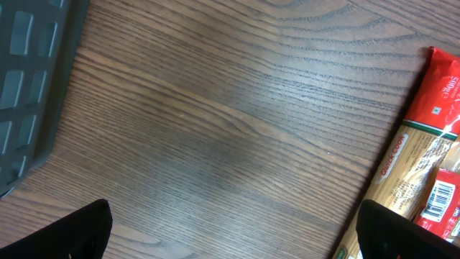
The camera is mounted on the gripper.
forward reach from fingertips to the pasta package at 428,130: 0.103 meters.
TCP lateral offset to the pasta package at 428,130: 0.166 meters to the right.
